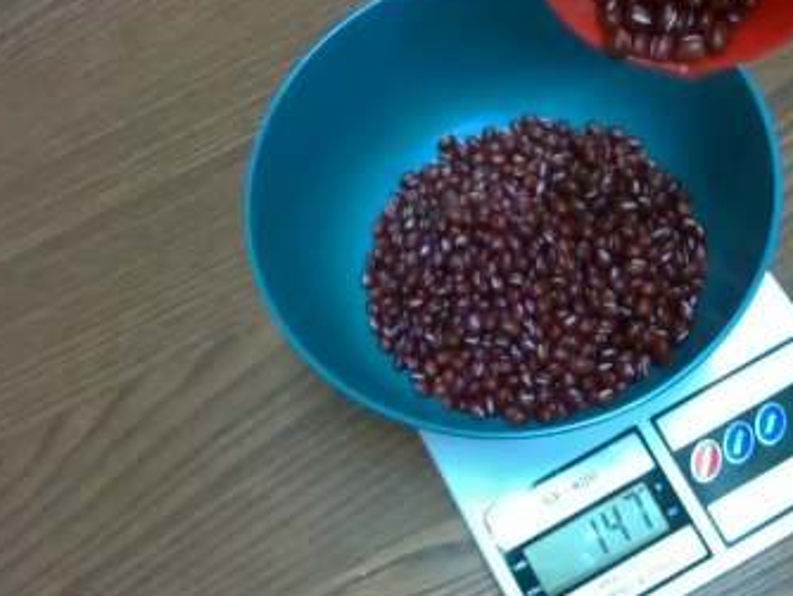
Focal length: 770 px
- Which side of the display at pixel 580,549 do I nudge, left or right, so it ends up closer to the middle of the image?
- Right.
- For someone standing behind the camera and looking the same way, is the display to their left or right?
- Right.
- To look directly at the white scale at pixel 618,511, should a person sharing the camera's viewpoint turn left or right?
- Right.
